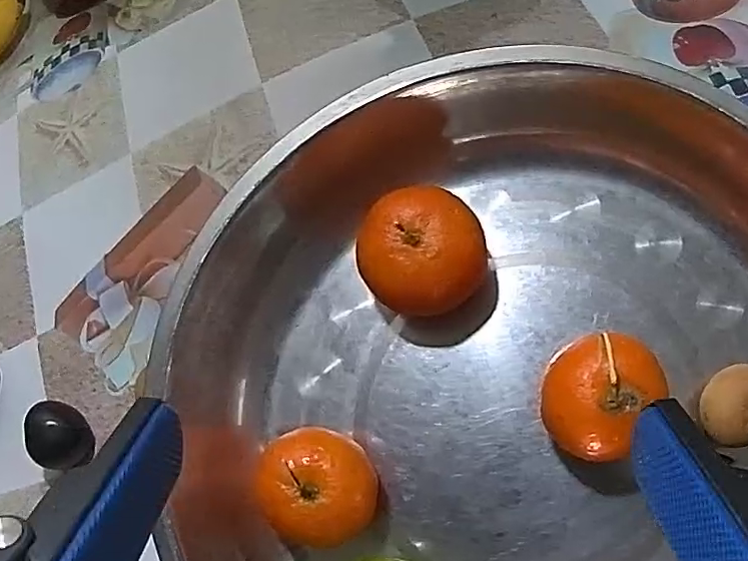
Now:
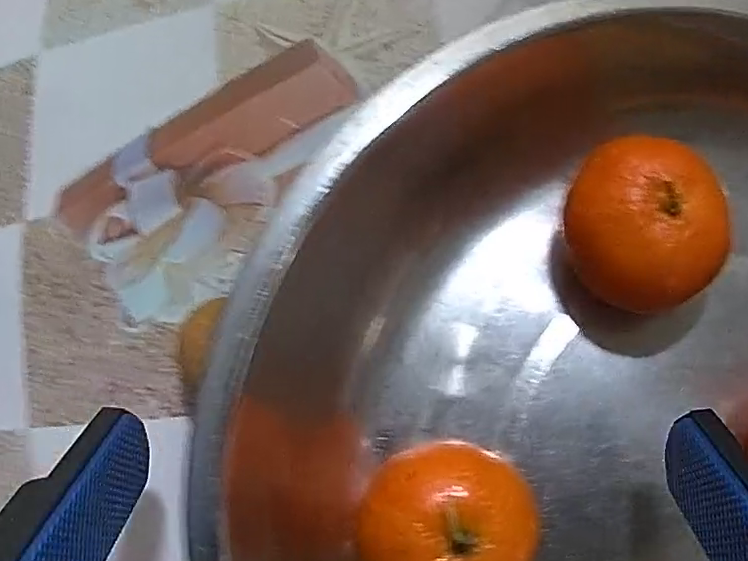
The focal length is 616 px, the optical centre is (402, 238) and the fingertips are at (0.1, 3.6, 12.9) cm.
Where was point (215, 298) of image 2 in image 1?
[147, 364]
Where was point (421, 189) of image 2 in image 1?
[268, 261]
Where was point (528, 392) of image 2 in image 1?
[370, 386]
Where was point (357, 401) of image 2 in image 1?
[252, 414]
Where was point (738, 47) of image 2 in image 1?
[491, 90]
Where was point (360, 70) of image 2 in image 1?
[228, 182]
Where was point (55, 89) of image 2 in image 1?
[37, 238]
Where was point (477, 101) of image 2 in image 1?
[290, 193]
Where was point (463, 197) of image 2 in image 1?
[304, 259]
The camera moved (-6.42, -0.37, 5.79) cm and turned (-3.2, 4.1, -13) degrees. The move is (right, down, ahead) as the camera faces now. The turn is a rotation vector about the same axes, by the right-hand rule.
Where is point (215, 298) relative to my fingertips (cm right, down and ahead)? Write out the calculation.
In image 1: (147, 364)
Lens distortion: too large to triangulate
Depth by eye ≈ 15.2 cm
Right of the camera ≈ -4.8 cm
Down from the camera ≈ 1.5 cm
Offset = (right, down, depth) - fingertips = (-4.8, 1.5, 15.2) - (0.1, 3.6, 12.9) = (-4.9, -2.1, 2.3) cm
Between the fingers? no
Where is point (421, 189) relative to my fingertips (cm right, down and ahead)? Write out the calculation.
In image 1: (268, 261)
Lens distortion: small
With the camera's turn undone = (268, 261) rotated by (3.2, -4.1, 13) degrees = (223, 191)
Parallax in x = 223 - 421 = -198 px
Pixels from centre = 223 - 402 = -179 px
Depth = (focal length · move right - pixels from centre · move ahead) / parallax = (616 · (-6.42) - (-179) · 5.79) / (-198) = (-3954.72 - (-1036.41)) / (-198) = -2918.31 / (-198) = 14.7 cm
Right of the camera = (x - centre x) · depth / focal length = (421 - 402) · 14.7 / 616 = 0.5 cm
Down from the camera = (y - centre y) · depth / focal length = (189 - 238) · 14.7 / 616 = -1.2 cm
Offset = (right, down, depth) - fingertips = (0.5, -1.2, 14.7) - (0.1, 3.6, 12.9) = (0.4, -4.8, 1.8) cm
Between the fingers? no
